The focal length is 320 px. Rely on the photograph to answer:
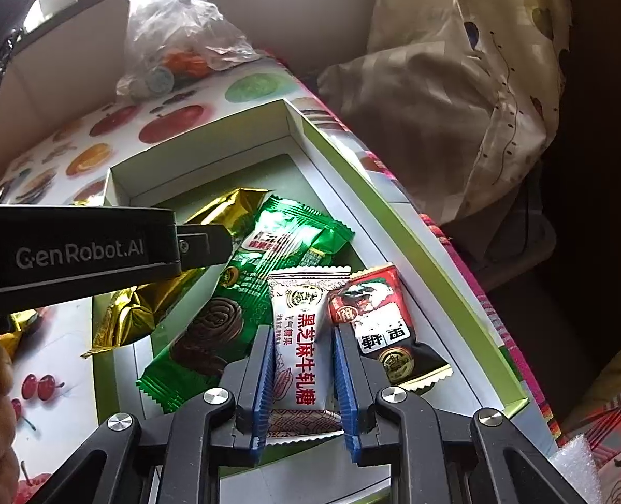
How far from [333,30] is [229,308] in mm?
594

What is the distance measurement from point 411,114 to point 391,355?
0.447 m

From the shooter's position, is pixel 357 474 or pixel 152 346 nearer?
pixel 357 474

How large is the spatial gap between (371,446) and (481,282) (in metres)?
0.551

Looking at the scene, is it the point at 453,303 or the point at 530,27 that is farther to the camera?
the point at 530,27

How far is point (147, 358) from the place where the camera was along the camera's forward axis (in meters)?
0.142

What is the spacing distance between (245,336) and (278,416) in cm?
3.9

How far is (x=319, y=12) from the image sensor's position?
1.565ft

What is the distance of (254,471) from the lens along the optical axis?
0.106m

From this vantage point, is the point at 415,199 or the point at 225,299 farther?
the point at 415,199

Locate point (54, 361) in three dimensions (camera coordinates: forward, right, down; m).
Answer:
(0.145, -0.162, 0.070)

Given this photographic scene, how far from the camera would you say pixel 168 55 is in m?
0.358

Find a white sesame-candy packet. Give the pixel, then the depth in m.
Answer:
[300,359], 0.105 m

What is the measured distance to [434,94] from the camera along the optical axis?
42.8 centimetres

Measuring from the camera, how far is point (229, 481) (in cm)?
10.3

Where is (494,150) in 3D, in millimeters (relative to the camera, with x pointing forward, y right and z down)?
(402, 276, -151)

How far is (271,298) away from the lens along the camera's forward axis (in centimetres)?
12.4

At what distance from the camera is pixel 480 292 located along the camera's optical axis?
152 millimetres
